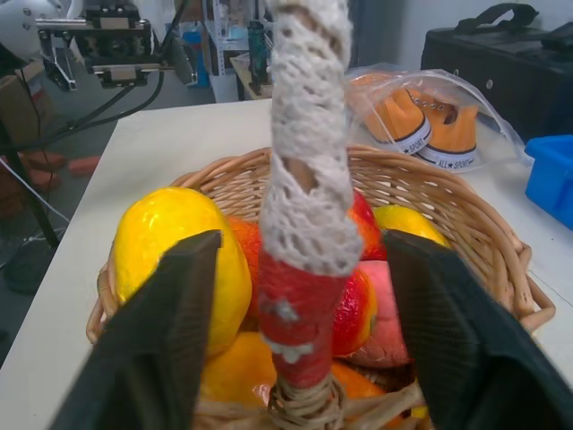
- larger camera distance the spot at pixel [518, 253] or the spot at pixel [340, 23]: the spot at pixel [518, 253]
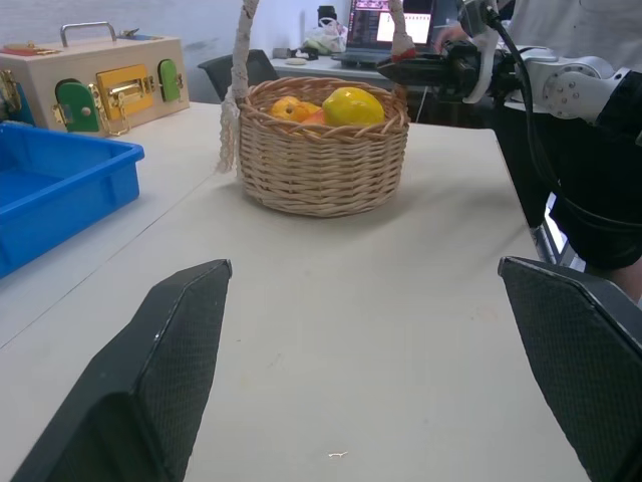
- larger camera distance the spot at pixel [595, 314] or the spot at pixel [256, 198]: the spot at pixel [256, 198]
